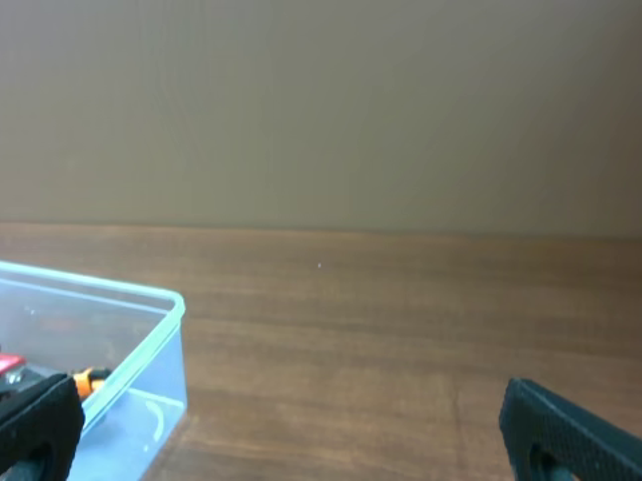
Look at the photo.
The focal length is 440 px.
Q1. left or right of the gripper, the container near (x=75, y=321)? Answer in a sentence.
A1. Relative to my fingers, the container near (x=75, y=321) is on my left.

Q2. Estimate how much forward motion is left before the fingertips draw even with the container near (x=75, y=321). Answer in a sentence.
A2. Depth-wise, along the approach, the container near (x=75, y=321) lies in front of the fingers by 241 millimeters.

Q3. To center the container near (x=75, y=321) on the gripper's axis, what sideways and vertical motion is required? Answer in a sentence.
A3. To center the container near (x=75, y=321) on the tool axis, the gripper moves 192 millimeters to the left and 152 millimeters down.

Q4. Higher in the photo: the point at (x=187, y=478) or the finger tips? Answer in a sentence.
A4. The finger tips are higher in the photo.

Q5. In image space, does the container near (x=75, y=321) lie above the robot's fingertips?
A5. Yes.

